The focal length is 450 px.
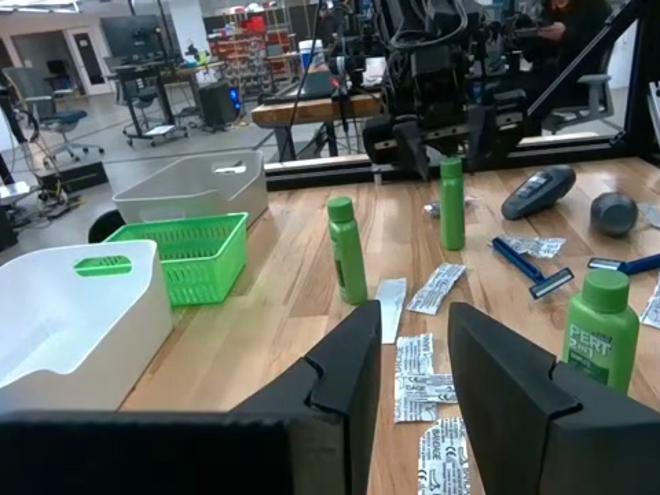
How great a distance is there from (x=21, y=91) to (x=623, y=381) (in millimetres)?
4543

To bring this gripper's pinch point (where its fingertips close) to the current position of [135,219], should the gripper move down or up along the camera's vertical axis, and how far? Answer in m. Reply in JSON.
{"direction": "up", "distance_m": 0.055}

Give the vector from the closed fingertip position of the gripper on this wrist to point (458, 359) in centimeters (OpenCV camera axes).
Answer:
(0.6, 0.4, -1.5)

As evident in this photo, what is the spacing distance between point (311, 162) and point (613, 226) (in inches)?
20.69

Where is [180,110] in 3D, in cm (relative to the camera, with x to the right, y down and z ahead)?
(-137.7, -127.6, 431.5)

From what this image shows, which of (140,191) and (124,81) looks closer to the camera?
(140,191)

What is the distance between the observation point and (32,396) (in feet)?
0.898

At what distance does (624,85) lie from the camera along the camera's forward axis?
651 millimetres

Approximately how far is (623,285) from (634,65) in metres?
0.575

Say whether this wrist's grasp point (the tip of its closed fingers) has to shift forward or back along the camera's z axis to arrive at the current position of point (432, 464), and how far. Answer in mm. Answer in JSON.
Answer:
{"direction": "forward", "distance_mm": 145}

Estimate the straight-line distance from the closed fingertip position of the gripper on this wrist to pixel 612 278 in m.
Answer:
0.180

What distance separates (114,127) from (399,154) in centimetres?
435.8

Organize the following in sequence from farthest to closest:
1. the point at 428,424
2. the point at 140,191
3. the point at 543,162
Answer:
the point at 543,162 > the point at 140,191 > the point at 428,424

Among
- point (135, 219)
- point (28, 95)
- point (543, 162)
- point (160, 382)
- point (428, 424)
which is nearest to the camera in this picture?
point (428, 424)

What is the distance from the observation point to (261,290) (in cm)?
47.4

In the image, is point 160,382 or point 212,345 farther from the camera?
point 212,345

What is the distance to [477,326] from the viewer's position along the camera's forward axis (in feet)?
0.286

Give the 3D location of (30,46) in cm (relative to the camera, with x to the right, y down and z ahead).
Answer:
(-237.9, -161.4, 381.6)

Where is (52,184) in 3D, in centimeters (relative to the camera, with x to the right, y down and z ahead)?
(-224.8, -51.0, 386.5)

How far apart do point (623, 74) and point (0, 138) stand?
4359 millimetres

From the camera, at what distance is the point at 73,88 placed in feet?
13.298

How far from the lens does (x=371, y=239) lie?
1.767 feet

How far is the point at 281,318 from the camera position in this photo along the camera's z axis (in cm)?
42.4

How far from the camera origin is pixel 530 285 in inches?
15.66

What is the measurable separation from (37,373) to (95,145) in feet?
14.675

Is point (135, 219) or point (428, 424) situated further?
point (135, 219)

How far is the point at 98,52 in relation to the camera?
13.317ft
